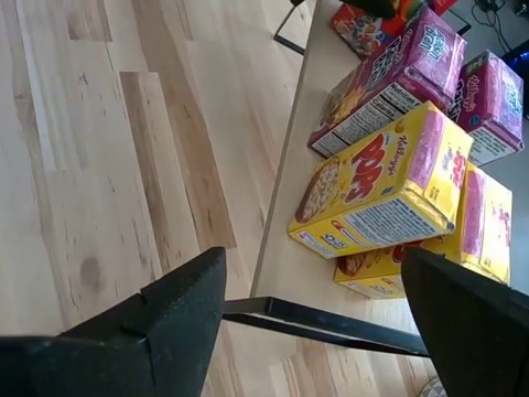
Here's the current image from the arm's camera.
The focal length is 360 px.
Panning which way, right or left, would be sensible if you want the magenta Raisin Bran box at 406,76 centred in the shot?
right
Swinging the camera right or left: which one points it more at the red box at 367,32?
right
